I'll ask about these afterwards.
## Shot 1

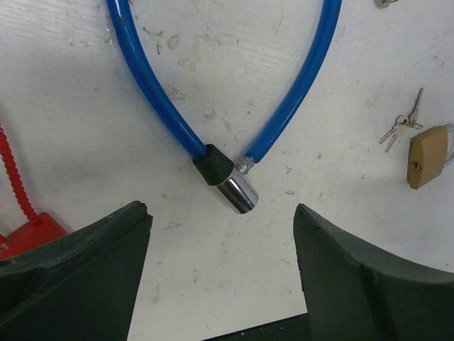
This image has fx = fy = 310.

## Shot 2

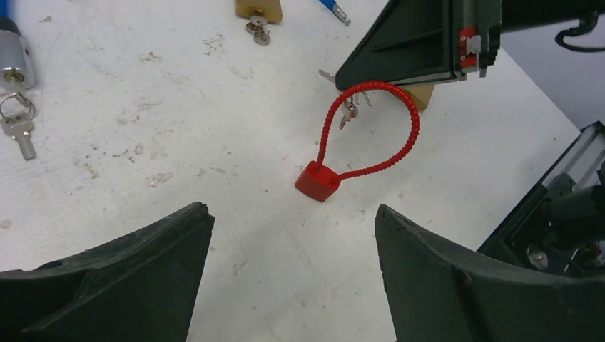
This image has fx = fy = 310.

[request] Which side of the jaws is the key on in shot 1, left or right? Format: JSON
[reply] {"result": "right"}
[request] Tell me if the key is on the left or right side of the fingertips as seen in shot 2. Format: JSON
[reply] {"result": "left"}
